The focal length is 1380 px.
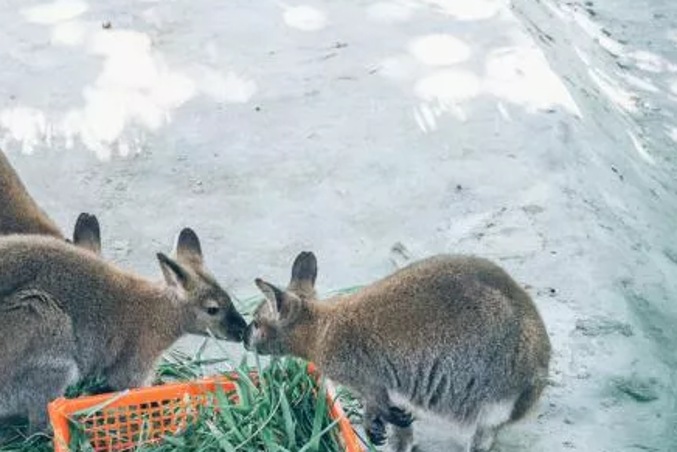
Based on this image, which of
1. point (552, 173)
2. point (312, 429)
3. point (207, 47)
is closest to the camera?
point (312, 429)

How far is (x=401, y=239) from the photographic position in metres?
6.19

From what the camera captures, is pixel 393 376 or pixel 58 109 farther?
pixel 58 109

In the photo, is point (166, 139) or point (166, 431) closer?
point (166, 431)

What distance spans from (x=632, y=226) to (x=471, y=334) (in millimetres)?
2224

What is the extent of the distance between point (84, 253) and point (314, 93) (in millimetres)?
2548

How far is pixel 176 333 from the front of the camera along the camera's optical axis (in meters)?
5.20

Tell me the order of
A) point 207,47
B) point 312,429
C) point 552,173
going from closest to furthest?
1. point 312,429
2. point 552,173
3. point 207,47

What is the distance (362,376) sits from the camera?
476cm

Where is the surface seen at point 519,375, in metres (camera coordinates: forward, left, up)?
(4.56, -0.60, -0.49)

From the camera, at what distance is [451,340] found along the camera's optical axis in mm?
4583

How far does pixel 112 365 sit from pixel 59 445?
59 centimetres

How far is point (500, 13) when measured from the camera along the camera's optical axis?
8002 mm

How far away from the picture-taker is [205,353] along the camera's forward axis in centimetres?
559

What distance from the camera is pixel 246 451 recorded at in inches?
182

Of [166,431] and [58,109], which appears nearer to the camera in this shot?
[166,431]

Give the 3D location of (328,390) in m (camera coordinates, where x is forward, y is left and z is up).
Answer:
(4.79, 0.04, -0.57)

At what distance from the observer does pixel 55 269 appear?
483 centimetres

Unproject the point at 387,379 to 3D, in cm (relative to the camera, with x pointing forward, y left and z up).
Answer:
(474, -17, -53)

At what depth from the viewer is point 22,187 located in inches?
227

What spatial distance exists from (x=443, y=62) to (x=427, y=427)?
9.63 ft

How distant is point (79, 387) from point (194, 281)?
604mm

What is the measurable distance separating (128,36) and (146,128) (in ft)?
3.11
